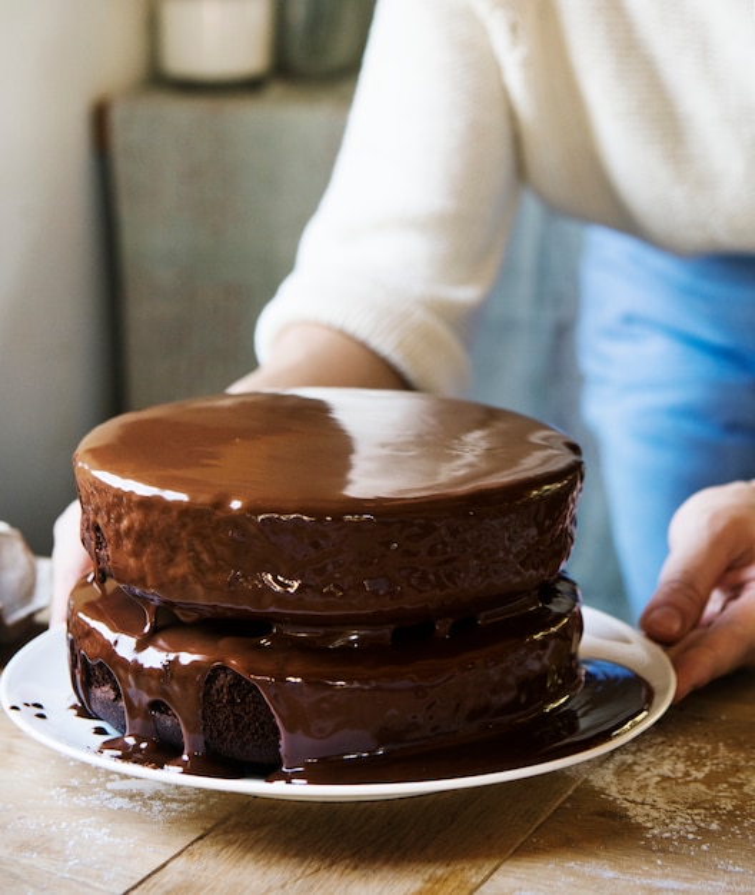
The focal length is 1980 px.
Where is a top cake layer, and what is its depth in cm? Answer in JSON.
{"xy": [328, 501], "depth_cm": 76.0}
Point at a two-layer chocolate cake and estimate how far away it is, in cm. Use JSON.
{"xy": [322, 578], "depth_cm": 76.8}
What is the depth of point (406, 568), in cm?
77.3
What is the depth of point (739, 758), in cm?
84.5
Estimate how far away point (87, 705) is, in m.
0.835
